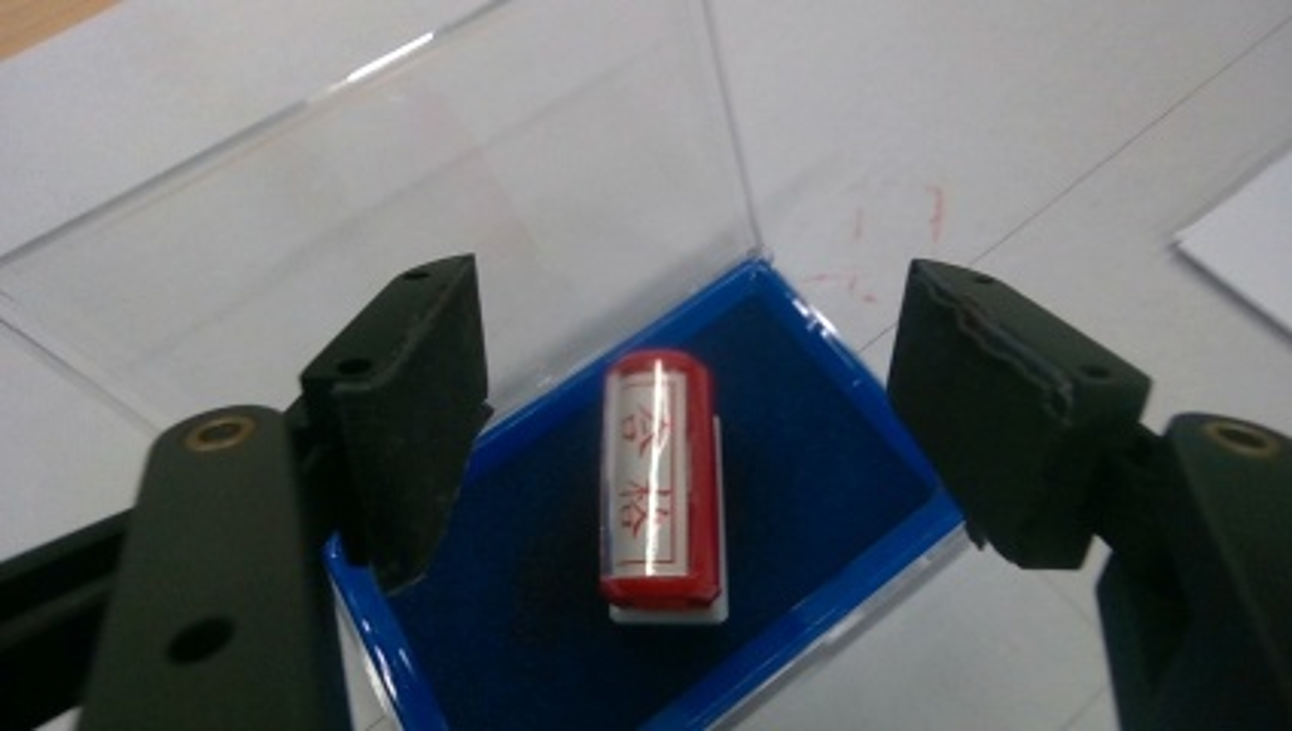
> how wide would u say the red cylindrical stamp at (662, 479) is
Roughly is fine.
Width-wise, the red cylindrical stamp at (662, 479) comes in at 2 cm.
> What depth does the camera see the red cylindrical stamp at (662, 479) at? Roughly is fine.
The camera depth at the red cylindrical stamp at (662, 479) is 13 cm.
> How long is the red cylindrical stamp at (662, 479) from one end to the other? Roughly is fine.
The longest side of the red cylindrical stamp at (662, 479) is approximately 5 cm.
